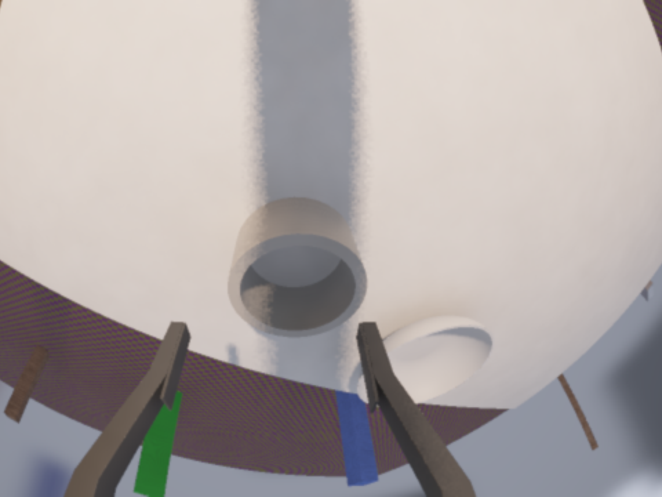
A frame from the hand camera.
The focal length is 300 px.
<question>Which has more distance from the camera: the bowl at (x=436, y=355) or the spot at (x=537, y=46)?</question>
<answer>the bowl at (x=436, y=355)</answer>
<question>How far does the camera sit from the spot at (x=177, y=8)?</question>
<answer>11.7 centimetres</answer>
<question>i need the depth for the spot at (x=510, y=82)</question>
<answer>17.0 centimetres</answer>
